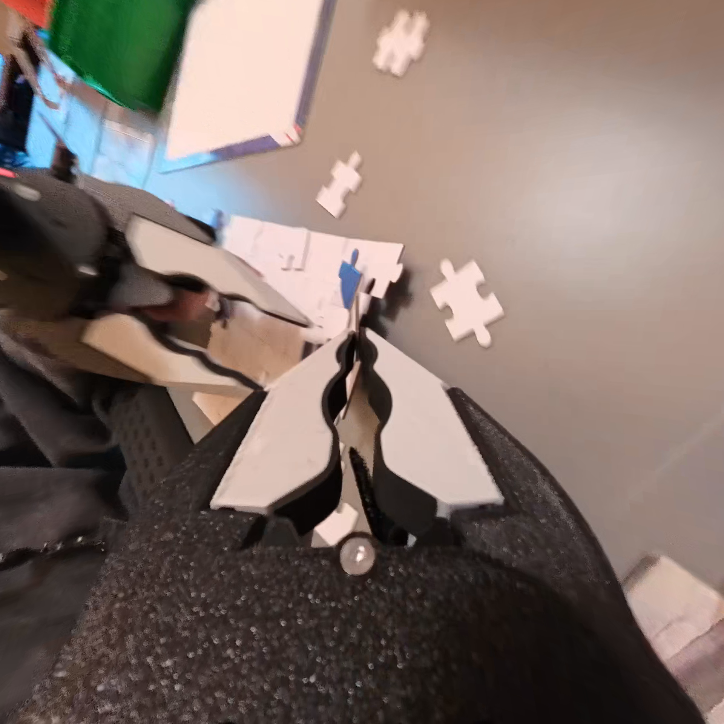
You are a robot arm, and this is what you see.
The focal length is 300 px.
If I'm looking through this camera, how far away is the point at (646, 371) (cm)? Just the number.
11.6
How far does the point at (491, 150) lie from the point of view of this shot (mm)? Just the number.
158
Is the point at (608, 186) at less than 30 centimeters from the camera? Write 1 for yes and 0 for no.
1
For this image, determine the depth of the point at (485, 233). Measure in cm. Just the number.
15.7
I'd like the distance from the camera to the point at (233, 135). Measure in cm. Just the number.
31.2
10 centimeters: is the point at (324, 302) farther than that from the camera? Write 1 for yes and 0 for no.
1
